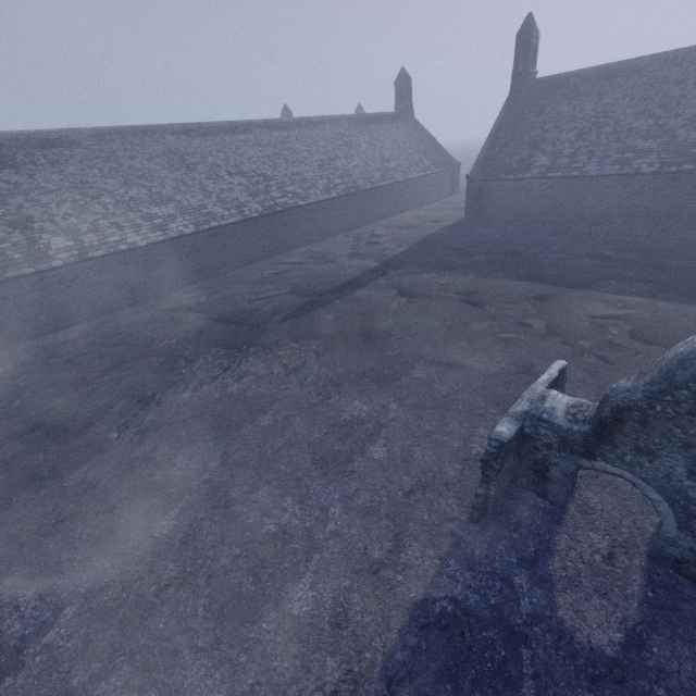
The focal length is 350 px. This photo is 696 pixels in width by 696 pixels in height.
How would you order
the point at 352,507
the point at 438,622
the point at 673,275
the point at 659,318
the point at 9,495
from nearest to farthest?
the point at 438,622
the point at 352,507
the point at 9,495
the point at 659,318
the point at 673,275

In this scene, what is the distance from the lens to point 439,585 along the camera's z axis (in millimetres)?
5539

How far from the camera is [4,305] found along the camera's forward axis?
16.1 meters

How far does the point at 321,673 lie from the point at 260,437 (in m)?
5.09

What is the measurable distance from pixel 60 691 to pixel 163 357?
401 inches

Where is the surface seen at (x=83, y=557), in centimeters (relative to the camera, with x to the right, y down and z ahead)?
(-508, 402, 668)

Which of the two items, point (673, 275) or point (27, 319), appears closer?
point (673, 275)

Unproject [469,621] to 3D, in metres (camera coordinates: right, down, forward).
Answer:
(1.77, 4.00, 5.09)

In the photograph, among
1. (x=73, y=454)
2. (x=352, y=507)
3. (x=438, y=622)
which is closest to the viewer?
(x=438, y=622)

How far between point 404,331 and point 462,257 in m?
9.46

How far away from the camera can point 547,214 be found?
82.5 ft

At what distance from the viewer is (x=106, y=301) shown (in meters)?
19.0

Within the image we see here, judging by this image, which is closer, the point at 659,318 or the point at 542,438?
the point at 542,438

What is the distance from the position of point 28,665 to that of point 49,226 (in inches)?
769

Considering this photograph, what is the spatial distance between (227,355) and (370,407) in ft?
21.0

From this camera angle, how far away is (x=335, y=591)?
565 centimetres

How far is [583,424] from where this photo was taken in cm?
550

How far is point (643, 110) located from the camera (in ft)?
71.7

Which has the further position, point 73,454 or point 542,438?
point 73,454

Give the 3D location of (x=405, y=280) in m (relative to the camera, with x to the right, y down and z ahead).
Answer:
(2.93, -3.49, 17.86)

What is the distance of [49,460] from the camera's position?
9172 millimetres

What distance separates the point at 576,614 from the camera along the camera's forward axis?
16.4 ft

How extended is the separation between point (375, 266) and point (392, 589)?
56.2 feet
